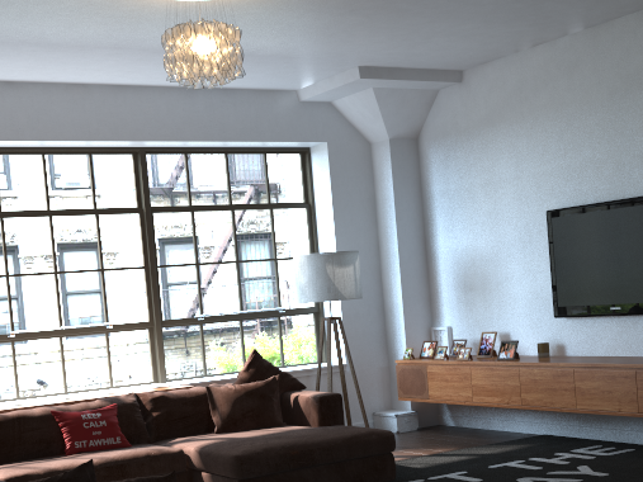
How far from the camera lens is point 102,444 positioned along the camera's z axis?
24.4 ft

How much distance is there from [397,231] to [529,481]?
11.6 ft

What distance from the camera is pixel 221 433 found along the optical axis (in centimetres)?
782

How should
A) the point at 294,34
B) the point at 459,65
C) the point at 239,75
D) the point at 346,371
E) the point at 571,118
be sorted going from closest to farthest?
1. the point at 239,75
2. the point at 294,34
3. the point at 571,118
4. the point at 459,65
5. the point at 346,371

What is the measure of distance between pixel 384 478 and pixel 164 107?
3.67 metres

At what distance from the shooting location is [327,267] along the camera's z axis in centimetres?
908

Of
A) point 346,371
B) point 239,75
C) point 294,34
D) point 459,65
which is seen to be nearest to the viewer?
point 239,75

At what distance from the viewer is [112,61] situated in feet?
26.7

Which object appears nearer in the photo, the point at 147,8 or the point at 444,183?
the point at 147,8

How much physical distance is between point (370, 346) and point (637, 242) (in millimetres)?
3020

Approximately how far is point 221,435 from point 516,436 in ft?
8.12

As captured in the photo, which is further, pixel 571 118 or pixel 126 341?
pixel 126 341

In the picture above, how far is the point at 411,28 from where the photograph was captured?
7.75m

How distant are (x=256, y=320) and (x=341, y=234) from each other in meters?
1.06

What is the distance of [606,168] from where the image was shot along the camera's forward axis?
26.2 feet

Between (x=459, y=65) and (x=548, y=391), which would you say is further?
(x=459, y=65)

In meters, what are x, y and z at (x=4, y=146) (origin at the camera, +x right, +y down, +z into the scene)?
(-2.39, -0.70, 8.80)

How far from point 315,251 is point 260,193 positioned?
0.71 metres

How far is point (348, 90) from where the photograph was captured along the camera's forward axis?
9425 millimetres

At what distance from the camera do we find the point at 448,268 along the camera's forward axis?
31.8ft

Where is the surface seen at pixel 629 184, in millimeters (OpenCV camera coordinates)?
(2156, -398, 7807)

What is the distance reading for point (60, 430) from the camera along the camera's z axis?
7.46m

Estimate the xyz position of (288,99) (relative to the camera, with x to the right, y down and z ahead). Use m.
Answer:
(-0.27, -1.19, 9.74)
